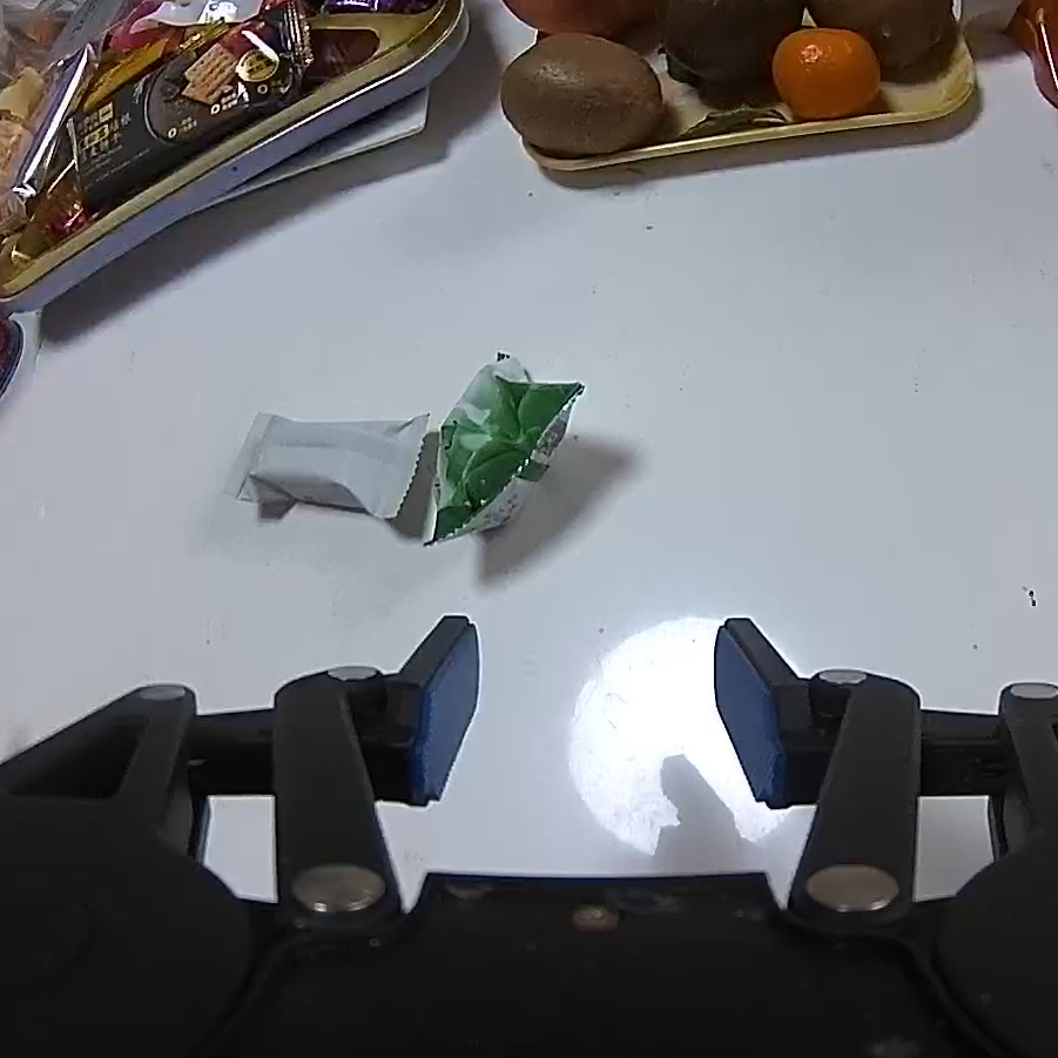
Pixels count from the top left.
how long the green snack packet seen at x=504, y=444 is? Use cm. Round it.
6 cm
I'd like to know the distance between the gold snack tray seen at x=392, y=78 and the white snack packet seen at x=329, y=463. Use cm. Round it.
18 cm
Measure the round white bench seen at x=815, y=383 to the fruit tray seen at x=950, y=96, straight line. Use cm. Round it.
13 cm
